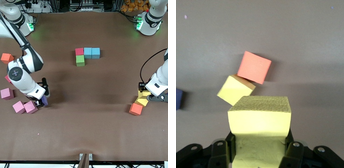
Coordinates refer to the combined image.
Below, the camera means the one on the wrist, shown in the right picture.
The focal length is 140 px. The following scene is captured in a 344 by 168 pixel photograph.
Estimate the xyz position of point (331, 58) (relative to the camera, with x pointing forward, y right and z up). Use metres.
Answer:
(0.351, 0.192, 0.068)

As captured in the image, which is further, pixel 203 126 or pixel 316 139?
pixel 203 126

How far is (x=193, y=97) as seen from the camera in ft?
1.328

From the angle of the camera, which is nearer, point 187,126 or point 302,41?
point 302,41

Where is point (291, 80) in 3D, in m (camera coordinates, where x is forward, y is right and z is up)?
(0.371, 0.086, 0.008)

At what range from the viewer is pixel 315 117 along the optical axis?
1.249 feet

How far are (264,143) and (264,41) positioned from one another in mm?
287

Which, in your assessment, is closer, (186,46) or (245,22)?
(245,22)

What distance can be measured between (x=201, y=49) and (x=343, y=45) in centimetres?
38.3

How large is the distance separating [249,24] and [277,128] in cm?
30.8

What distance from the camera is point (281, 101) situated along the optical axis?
156 mm

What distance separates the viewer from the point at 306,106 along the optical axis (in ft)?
1.242

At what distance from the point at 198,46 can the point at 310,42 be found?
0.302 m

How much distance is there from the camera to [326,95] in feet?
1.209

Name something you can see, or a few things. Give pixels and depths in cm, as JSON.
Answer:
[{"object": "yellow block", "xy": [259, 115], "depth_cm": 12.4}]

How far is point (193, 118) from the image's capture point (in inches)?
16.35

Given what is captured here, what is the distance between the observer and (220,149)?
109mm

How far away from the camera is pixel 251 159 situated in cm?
13.1
